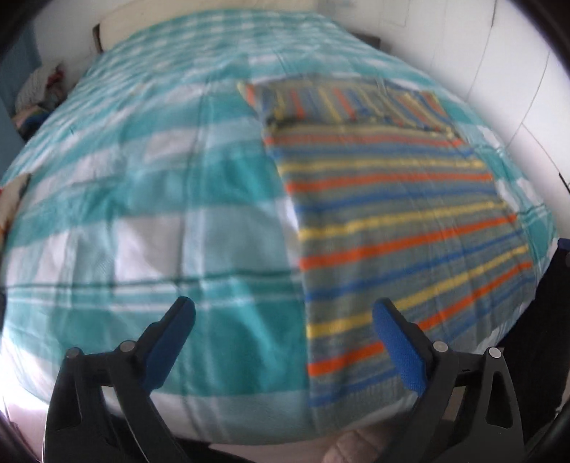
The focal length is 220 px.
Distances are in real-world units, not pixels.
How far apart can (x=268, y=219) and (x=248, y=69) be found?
0.430m

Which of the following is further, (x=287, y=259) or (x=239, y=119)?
(x=239, y=119)

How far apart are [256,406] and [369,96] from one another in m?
0.476

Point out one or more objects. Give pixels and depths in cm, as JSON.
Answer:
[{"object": "striped cloth", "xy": [394, 221], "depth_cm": 19.8}, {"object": "bed", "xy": [148, 200], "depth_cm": 21.7}]

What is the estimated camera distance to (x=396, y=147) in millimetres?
265

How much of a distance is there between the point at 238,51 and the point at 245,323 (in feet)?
2.621

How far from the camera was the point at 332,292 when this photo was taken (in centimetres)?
16.5

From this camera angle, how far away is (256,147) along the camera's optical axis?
25.8cm

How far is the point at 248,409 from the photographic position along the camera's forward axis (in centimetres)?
12.0

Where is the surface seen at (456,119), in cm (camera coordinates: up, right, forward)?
(25.6, 38.8, 34.6)

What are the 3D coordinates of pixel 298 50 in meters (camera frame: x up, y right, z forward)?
(0.545, 0.042, 0.505)

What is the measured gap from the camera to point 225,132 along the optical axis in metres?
0.282

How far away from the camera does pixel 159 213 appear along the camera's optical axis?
20.8cm

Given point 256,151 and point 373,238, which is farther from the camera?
point 256,151

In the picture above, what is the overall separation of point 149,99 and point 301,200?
1.453 feet

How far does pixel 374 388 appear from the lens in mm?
129

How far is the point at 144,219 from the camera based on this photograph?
0.203 m

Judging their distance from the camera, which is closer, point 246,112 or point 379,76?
point 246,112
